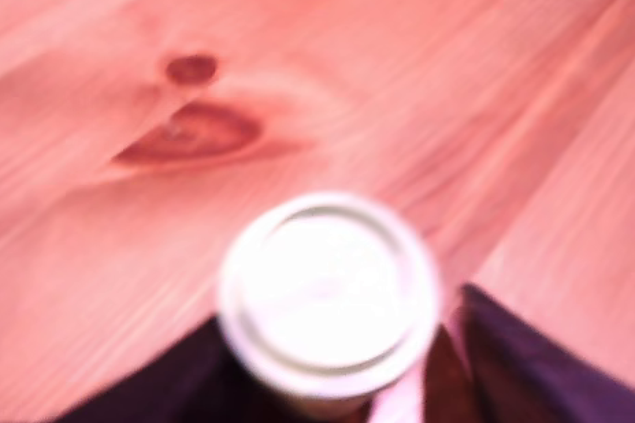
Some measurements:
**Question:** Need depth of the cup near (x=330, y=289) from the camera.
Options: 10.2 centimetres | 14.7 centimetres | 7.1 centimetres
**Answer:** 10.2 centimetres

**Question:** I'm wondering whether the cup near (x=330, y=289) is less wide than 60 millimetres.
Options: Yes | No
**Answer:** Yes

